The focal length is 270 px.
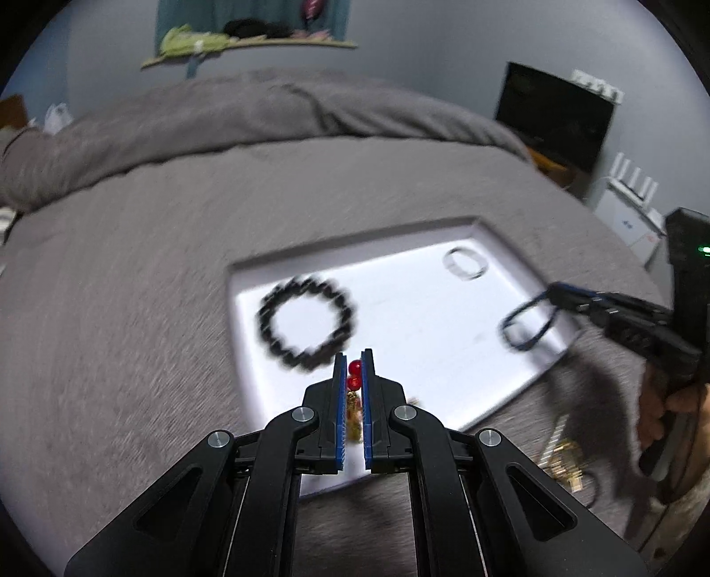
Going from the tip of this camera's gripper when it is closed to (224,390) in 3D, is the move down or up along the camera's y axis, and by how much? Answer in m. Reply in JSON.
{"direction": "down", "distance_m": 0.037}

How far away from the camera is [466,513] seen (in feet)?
0.129

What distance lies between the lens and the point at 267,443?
0.207ft

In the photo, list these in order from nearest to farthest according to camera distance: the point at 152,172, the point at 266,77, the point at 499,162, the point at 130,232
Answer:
1. the point at 130,232
2. the point at 152,172
3. the point at 499,162
4. the point at 266,77

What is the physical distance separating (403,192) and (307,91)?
1.315 ft

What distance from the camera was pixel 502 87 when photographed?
1131 millimetres

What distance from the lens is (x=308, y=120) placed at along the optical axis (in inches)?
20.57

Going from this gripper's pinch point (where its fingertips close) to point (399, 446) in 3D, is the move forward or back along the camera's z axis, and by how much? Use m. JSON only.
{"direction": "back", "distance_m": 0.062}

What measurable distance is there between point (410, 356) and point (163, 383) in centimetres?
20.1

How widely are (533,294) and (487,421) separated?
16.2 centimetres

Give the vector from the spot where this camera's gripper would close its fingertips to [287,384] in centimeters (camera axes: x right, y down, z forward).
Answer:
(-4.9, 3.1, 5.7)

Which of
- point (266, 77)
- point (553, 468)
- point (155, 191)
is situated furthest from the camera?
point (266, 77)

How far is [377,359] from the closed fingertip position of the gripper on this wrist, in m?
0.082

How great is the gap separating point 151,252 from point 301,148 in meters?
0.370

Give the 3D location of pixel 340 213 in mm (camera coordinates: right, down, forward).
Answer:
(-19, -102, 339)

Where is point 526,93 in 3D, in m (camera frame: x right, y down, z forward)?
(0.980, -1.150, 1.017)

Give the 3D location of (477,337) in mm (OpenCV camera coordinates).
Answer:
(111, 40, 228)

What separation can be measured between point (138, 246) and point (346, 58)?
2228 millimetres

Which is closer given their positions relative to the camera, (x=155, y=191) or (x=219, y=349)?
(x=219, y=349)

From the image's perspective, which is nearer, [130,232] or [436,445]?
[436,445]

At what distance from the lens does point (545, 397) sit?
0.611 feet

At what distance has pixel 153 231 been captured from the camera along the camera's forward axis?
0.941 ft

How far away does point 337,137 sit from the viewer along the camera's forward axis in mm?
562

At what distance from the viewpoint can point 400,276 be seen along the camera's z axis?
271 millimetres

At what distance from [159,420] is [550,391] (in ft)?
1.066

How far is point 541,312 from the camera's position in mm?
251
